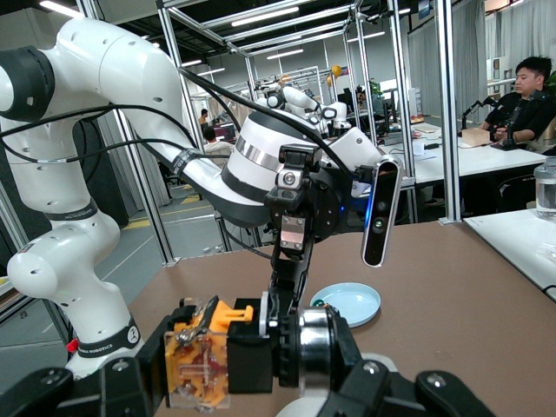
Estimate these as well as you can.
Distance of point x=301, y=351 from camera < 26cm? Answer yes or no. Yes
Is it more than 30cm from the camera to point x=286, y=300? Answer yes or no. Yes
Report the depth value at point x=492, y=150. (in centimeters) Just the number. 217.2
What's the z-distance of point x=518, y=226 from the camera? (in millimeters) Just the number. 1101
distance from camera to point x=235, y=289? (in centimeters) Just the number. 108.6
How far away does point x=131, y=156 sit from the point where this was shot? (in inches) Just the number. 52.4
